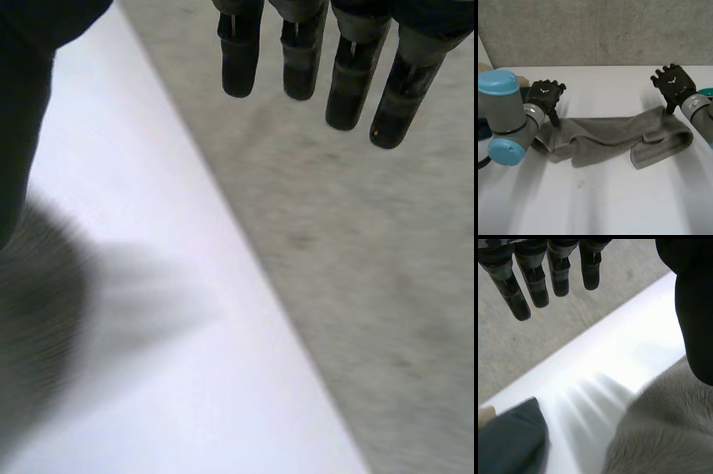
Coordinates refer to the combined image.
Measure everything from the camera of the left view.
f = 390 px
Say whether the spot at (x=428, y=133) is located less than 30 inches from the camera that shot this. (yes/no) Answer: Yes
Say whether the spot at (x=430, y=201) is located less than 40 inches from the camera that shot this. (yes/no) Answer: Yes
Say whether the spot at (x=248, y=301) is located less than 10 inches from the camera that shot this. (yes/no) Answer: No
